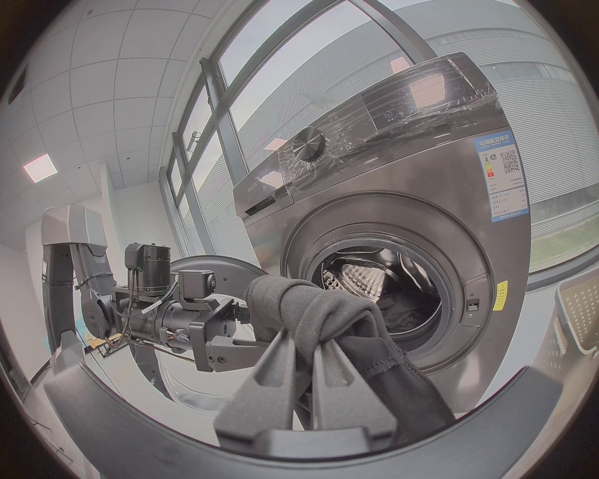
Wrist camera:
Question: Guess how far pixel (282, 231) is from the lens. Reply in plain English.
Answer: About 36.7 centimetres from the camera.

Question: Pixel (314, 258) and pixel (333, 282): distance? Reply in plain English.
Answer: It's about 37.2 centimetres.

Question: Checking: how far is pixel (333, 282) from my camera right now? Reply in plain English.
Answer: Close to 66.6 centimetres.

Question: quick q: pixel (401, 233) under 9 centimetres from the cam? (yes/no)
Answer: No

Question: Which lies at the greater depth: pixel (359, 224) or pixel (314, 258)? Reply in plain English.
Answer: Pixel (314, 258) sits farther back.

